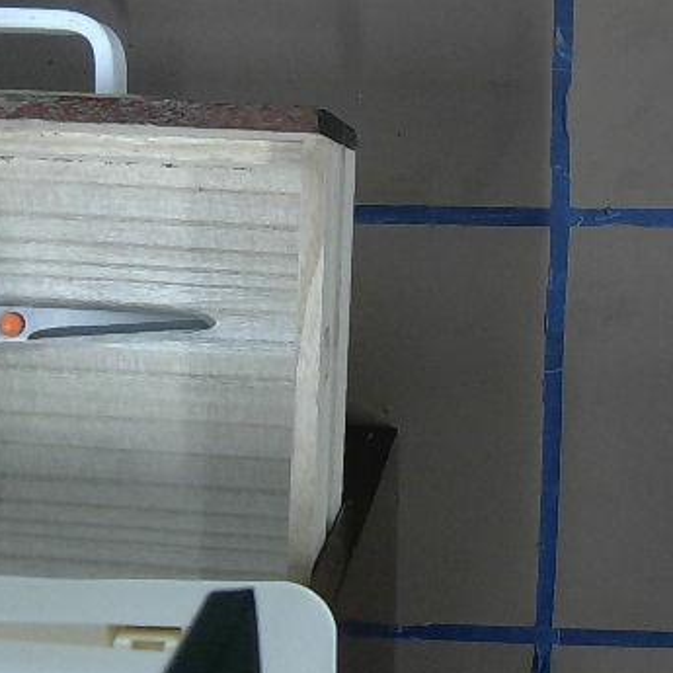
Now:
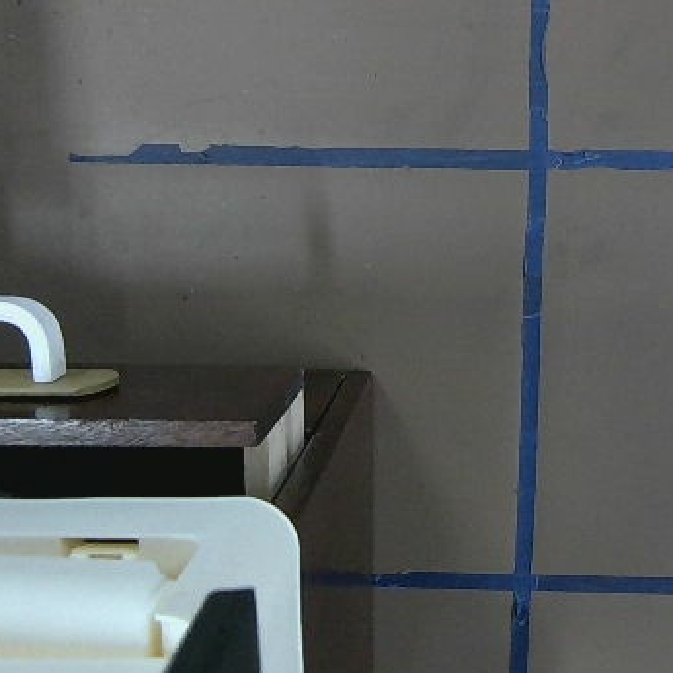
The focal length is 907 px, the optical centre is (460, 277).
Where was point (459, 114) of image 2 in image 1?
[482, 172]
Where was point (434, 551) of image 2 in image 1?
[455, 604]
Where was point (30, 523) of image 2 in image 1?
[67, 607]
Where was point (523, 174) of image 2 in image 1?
[546, 231]
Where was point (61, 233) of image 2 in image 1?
hidden
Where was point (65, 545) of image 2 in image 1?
[109, 632]
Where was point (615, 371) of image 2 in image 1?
[637, 427]
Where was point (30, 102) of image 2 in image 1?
hidden
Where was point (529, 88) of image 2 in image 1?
[552, 147]
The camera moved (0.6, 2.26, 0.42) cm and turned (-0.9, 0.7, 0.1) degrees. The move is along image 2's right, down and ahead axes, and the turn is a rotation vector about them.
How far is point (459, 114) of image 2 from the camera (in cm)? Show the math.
In image 1: (482, 172)
Lens distortion: small
With the camera's turn undone = (482, 172) rotated by (0.9, -0.7, -0.1) degrees = (471, 158)
Shift in y = 158 - 114 = 44 px
Pixels from centre = 158 - 277 = -119 px
Depth = (focal length * move down - pixels from centre * move ahead) / shift = (907 * 2.26 - (-119) * 0.42) / 44 = (2049.82 - (-49.98)) / 44 = 2099.8 / 44 = 47.7 cm
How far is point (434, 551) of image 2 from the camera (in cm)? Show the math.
In image 1: (455, 604)
Lens distortion: small
With the camera's turn undone = (455, 604) rotated by (0.9, -0.7, -0.1) degrees = (445, 588)
Shift in y = 588 - 551 = 37 px
Pixels from centre = 588 - 277 = 311 px
Depth = (focal length * move down - pixels from centre * move ahead) / shift = (907 * 2.26 - 311 * 0.42) / 37 = (2049.82 - 130.62) / 37 = 1919.2 / 37 = 51.9 cm
